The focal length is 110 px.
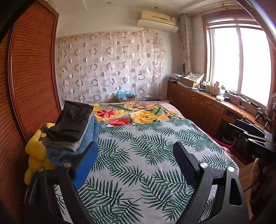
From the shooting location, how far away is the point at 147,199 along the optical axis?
208 millimetres

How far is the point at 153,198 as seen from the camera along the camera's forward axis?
211 millimetres

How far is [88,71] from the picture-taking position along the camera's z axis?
174.1 centimetres

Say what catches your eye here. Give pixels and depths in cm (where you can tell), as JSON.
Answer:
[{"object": "wooden wardrobe", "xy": [30, 77]}, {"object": "wooden cabinet", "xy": [206, 106], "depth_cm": 129.5}, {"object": "floral blanket", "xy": [134, 112], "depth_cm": 121.2}, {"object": "yellow plush toy", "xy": [36, 154]}]

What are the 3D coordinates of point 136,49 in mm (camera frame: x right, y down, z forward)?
(12, -1272, 1751)

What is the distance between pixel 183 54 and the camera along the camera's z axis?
1.931 meters

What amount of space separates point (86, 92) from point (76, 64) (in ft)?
1.974

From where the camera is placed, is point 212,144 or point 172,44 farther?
point 172,44

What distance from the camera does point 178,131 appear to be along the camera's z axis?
47.9cm

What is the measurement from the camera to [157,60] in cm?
192.1

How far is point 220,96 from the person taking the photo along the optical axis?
1.168m

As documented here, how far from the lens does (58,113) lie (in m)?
0.994

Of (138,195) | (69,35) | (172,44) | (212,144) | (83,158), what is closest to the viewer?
(83,158)

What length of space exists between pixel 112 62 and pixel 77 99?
3.265ft

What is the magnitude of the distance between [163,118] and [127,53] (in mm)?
1444

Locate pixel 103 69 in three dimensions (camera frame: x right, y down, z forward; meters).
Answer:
(-0.593, -0.863, 1.799)

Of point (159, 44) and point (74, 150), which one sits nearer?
point (74, 150)
